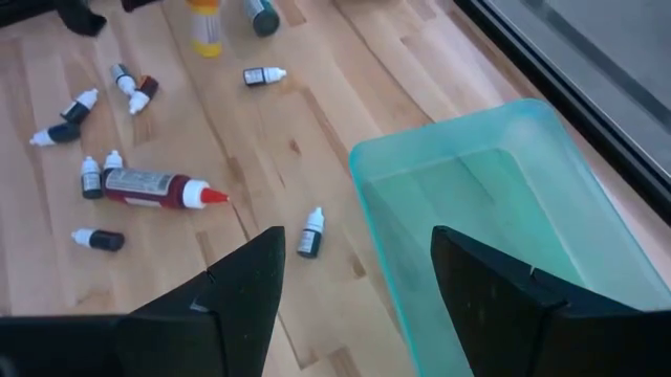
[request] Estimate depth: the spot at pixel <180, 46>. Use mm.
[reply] 440 mm.
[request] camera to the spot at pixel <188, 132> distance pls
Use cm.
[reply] 38.7 cm.
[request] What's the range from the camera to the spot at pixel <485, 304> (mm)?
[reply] 82 mm.
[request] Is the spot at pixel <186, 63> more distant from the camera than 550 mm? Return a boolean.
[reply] False
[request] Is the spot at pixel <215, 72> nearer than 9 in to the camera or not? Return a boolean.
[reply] False
